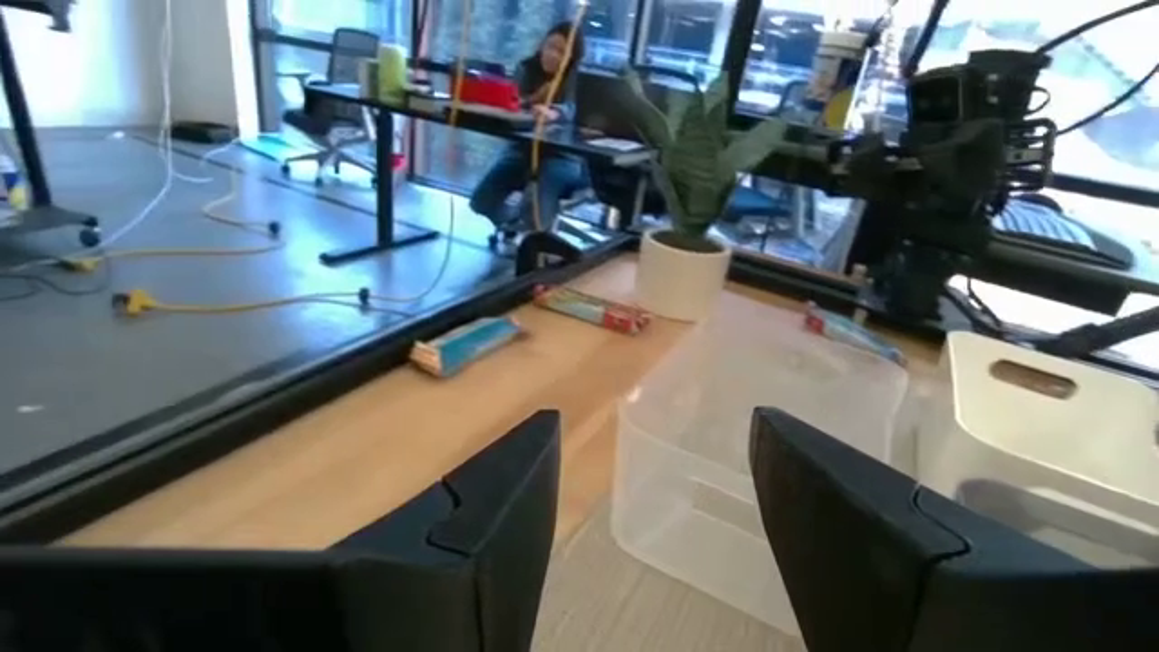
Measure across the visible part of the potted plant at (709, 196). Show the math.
Real size ~ 21.2 cm
Edges: (704, 91), (715, 301)
Size in pixels = sqrt((715 - 704)**2 + (301 - 91)**2) = 210 px
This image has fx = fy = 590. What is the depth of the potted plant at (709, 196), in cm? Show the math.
Depth = focal length * real size / size in pixels = 590 * 21.2 / 210 = 59.6 cm
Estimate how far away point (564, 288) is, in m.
0.621
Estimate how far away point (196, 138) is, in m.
4.566
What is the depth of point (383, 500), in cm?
32.8
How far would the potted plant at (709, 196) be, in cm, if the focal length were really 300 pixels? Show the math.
Depth = focal length * real size / size in pixels = 300 * 21.2 / 210 = 30.3 cm
